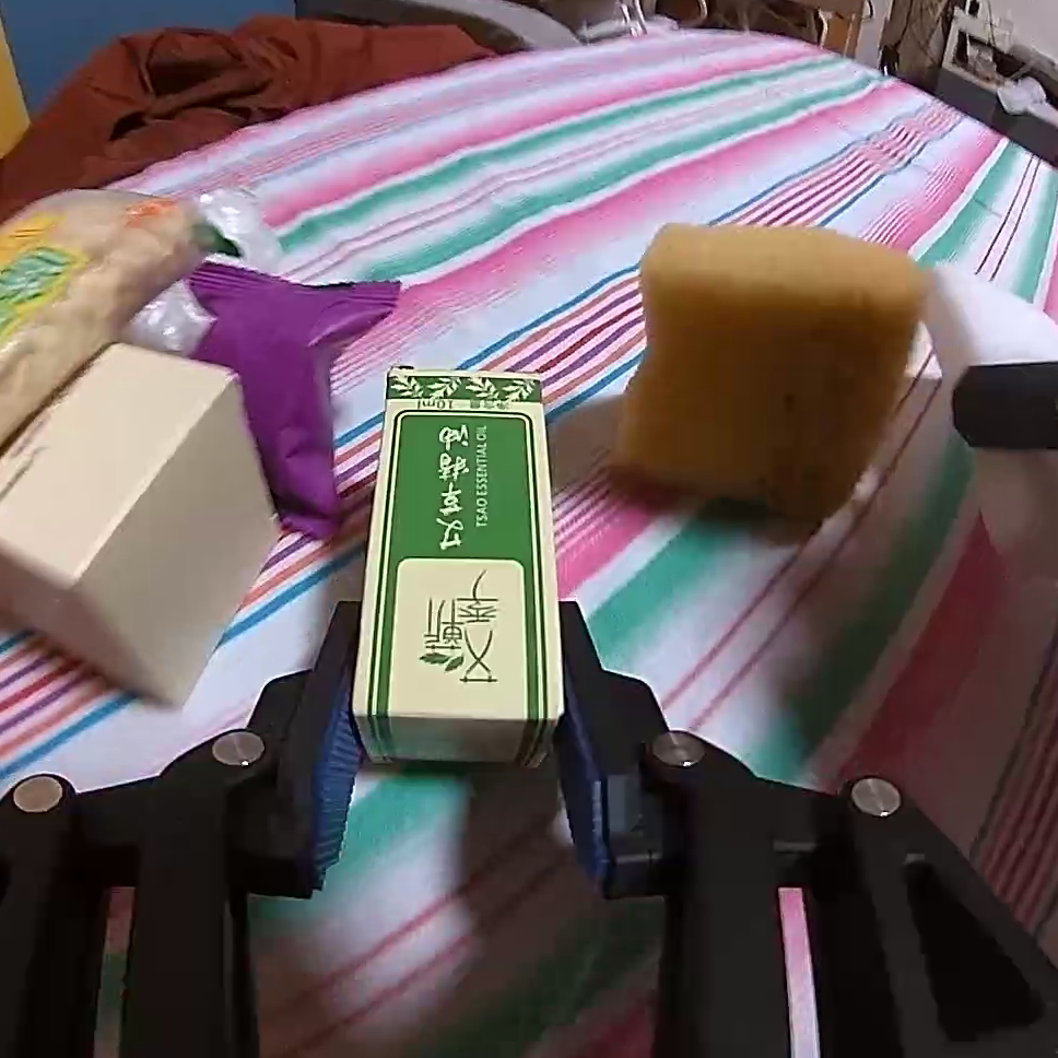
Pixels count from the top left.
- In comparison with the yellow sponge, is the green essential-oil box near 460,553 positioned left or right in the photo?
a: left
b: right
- a
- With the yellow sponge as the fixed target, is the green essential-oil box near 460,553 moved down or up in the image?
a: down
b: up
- b
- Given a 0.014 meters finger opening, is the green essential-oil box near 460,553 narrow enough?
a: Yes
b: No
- b
